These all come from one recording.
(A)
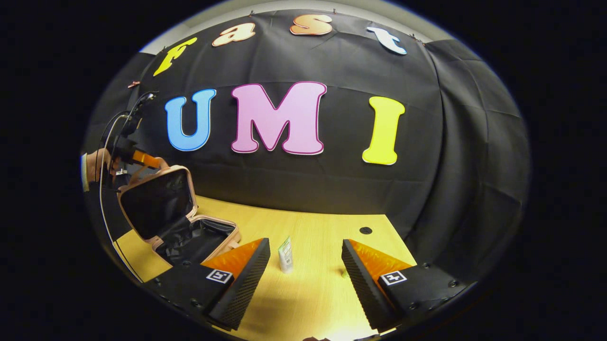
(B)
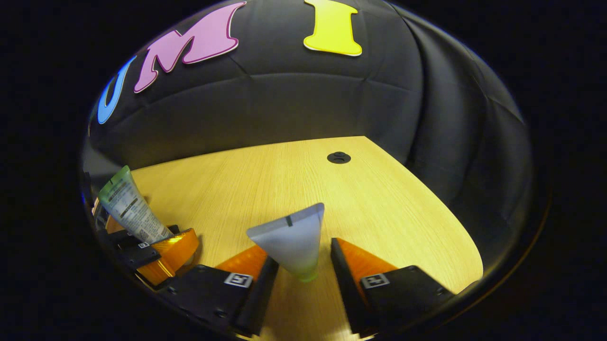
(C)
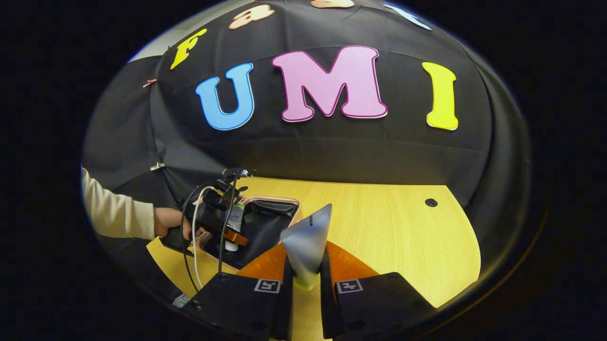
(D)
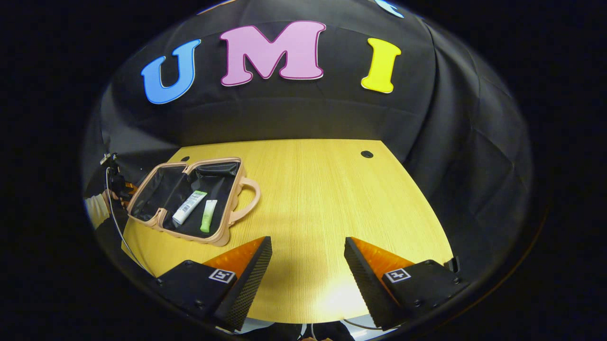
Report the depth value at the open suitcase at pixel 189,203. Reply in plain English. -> Looks like 35.7 cm.
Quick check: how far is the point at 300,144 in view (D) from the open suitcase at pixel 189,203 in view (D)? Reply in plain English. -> Somewhere around 51.9 cm.
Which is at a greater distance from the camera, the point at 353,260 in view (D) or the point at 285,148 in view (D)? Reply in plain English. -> That would be the point at 285,148 in view (D).
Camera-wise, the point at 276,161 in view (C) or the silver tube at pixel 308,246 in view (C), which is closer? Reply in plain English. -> The silver tube at pixel 308,246 in view (C) is closer to the camera.
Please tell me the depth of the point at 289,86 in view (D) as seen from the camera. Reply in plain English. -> The depth is 45.4 cm.
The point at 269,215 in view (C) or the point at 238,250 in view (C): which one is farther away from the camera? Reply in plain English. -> It's the point at 269,215 in view (C).
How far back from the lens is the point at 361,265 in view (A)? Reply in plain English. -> Estimated at 8.8 cm.
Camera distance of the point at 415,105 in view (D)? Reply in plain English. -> The point at 415,105 in view (D) sits about 51.7 cm away.
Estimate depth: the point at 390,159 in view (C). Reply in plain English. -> Estimated at 50.2 cm.
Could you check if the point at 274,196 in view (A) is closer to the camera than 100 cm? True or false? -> True.
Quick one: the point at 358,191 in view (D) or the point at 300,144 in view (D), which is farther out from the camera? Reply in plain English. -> The point at 300,144 in view (D) is further.
